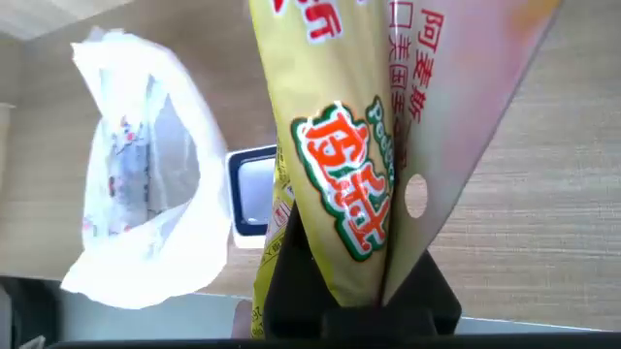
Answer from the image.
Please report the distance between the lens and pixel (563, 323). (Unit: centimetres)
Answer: Somewhere near 26.5 centimetres.
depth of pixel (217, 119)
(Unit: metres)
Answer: Its depth is about 0.397 metres.
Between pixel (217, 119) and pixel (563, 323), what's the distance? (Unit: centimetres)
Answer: approx 40.5 centimetres
